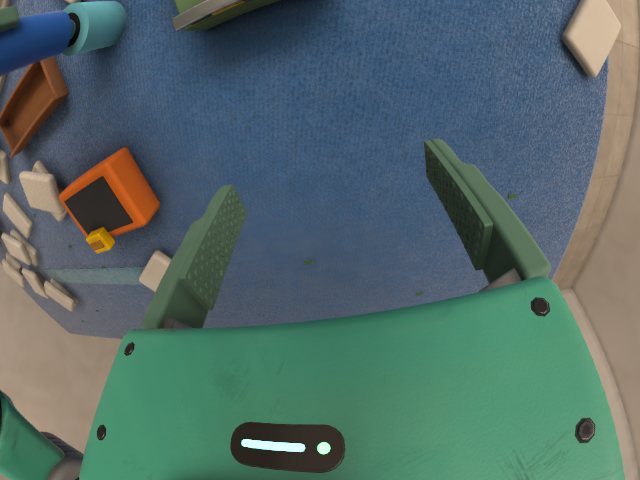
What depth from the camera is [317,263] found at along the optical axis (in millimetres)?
484

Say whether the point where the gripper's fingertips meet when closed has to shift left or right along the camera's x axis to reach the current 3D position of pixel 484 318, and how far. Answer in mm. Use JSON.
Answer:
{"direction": "right", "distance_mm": 24}

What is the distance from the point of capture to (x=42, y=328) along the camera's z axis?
56.76 inches

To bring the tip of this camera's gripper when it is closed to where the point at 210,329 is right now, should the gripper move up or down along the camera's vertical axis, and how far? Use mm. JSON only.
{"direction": "down", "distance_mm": 53}

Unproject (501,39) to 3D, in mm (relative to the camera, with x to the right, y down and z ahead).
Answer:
(225, -248, 219)

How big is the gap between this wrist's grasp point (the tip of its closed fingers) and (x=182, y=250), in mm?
82

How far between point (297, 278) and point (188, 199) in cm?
24.6

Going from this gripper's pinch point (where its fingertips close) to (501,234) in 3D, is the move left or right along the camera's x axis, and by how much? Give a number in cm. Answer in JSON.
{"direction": "right", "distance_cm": 4.9}

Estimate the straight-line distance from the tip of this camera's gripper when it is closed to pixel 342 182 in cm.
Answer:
23.9

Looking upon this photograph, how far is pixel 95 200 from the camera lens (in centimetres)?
32.3

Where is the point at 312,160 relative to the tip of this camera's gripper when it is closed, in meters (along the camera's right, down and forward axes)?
(-0.015, -0.073, 0.211)

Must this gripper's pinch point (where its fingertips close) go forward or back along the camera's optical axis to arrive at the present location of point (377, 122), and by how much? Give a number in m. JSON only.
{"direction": "forward", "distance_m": 0.172}

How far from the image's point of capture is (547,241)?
1.412ft

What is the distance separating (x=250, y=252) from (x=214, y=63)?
0.31 metres

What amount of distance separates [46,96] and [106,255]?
1.245ft

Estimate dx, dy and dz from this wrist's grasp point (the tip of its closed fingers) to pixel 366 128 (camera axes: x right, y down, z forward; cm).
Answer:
(5.4, -10.7, 17.8)

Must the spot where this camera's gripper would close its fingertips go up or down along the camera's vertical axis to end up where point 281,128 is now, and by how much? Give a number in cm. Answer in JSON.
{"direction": "up", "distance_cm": 10.8}

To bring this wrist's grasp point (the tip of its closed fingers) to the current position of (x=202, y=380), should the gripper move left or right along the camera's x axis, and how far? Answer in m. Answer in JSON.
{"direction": "left", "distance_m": 0.028}

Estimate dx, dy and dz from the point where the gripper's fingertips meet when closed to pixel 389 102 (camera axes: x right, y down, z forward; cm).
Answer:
(8.0, -13.4, 15.4)

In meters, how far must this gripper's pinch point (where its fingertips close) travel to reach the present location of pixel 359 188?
0.25
